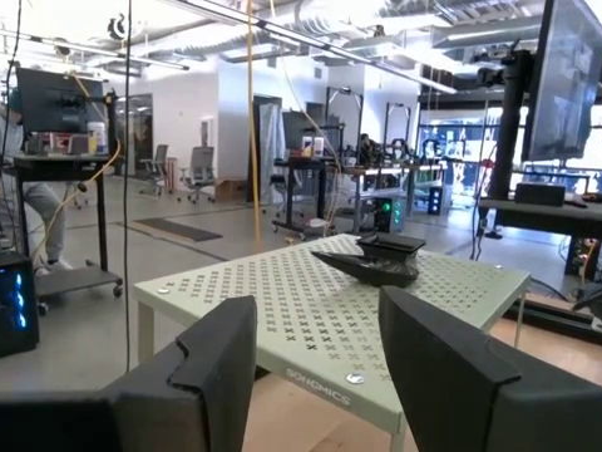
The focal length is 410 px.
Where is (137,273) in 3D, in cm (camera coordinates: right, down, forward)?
(-121.3, 34.8, 293.2)

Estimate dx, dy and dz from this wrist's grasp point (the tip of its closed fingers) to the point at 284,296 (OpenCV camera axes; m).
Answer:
(-0.017, 0.034, 0.202)

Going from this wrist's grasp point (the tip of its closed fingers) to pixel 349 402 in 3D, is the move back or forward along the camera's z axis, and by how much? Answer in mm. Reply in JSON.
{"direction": "forward", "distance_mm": 92}

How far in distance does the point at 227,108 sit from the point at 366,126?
186.2 centimetres

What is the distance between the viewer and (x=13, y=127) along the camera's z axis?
2.104 m

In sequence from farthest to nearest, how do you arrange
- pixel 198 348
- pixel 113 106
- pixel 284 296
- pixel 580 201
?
1. pixel 113 106
2. pixel 580 201
3. pixel 284 296
4. pixel 198 348

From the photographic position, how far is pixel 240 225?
454.3 cm

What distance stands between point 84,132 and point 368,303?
2.499 m

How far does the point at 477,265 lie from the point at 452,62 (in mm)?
4987

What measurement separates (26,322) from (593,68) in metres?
2.581

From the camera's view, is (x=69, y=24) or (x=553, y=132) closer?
(x=553, y=132)

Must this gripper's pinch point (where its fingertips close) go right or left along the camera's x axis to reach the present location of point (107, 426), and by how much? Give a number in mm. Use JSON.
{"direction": "left", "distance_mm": 21}

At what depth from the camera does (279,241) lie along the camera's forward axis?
158.89 inches

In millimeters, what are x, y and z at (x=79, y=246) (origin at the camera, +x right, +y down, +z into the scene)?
(-1866, 175, 3301)

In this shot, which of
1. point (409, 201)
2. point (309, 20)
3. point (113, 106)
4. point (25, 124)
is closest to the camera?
point (25, 124)

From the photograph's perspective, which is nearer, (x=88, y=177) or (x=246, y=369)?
(x=246, y=369)

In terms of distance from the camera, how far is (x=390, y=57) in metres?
4.837

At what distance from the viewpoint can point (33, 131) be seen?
2.079 metres

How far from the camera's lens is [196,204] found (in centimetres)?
542.8

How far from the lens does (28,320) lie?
6.338 ft

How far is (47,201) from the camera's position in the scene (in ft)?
8.012

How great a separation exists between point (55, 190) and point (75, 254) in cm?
66.9

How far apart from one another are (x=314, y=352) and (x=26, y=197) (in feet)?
8.889

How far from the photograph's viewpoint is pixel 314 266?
0.399m

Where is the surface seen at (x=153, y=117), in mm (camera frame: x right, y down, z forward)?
(-2041, -1499, 5506)

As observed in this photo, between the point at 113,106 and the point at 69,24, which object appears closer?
the point at 113,106

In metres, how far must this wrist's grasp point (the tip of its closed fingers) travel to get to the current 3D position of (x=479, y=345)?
0.047
